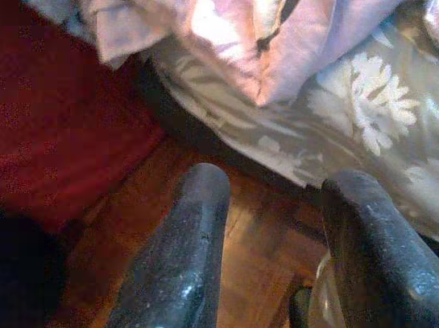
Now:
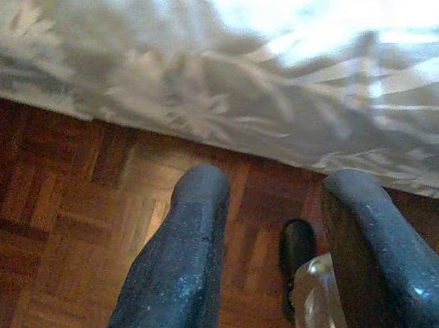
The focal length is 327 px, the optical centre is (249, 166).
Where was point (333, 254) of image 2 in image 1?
on the gripper
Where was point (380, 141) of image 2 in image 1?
out of view
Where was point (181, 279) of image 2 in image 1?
on the gripper
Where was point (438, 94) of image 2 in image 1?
out of view
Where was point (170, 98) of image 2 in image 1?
out of view
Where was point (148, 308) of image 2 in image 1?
on the gripper
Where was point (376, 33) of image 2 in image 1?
out of view
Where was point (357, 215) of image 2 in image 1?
on the gripper
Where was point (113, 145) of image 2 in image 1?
[272, 210]
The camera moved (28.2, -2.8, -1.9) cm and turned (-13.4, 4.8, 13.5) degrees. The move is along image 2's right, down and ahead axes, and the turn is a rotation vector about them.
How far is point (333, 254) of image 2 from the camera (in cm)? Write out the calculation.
Match in image 1: it moves with the camera, so can't triangulate
Estimated depth ~ 9.7 cm
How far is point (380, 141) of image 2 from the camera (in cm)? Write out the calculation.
Match in image 1: out of view, so can't triangulate
Estimated depth ~ 33.1 cm
